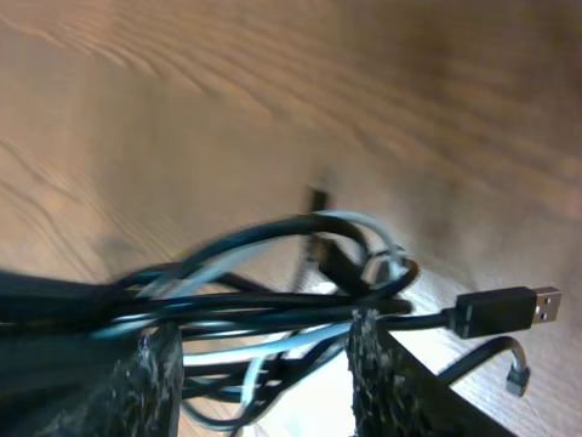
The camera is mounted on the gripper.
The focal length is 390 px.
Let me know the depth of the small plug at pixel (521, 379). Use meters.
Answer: around 0.240 m
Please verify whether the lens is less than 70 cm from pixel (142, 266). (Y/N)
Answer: Y
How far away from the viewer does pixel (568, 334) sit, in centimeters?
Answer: around 22.8 cm
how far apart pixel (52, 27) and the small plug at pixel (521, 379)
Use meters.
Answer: around 0.671 m
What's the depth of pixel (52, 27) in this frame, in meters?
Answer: around 0.534 m
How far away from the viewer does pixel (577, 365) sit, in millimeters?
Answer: around 227 mm
